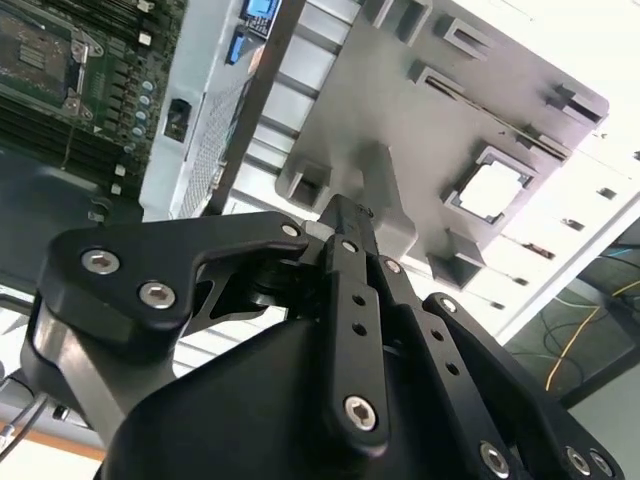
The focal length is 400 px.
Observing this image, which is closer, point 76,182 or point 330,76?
point 330,76

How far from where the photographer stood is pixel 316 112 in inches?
13.27

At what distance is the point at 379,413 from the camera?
0.067 metres

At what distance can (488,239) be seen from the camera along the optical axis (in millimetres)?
395

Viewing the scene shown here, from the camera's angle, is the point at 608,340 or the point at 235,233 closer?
the point at 235,233

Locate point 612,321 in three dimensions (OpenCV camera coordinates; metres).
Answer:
(1.114, 0.320, 1.483)

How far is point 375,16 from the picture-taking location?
0.268 metres

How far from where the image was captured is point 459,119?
33.3cm

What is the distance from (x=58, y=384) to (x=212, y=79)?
0.137m

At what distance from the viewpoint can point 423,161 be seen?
354 mm

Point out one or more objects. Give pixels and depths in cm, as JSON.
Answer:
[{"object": "cpu", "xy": [492, 190], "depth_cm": 34.9}]

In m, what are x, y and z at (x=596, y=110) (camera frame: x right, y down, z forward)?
(0.213, -0.097, 0.300)

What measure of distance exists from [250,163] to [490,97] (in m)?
0.215

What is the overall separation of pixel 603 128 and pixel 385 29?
8.33 inches

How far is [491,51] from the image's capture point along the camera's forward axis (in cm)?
30.3

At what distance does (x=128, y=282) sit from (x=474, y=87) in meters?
0.321

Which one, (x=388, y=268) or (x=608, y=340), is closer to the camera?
(x=388, y=268)

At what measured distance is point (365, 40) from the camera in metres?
0.305
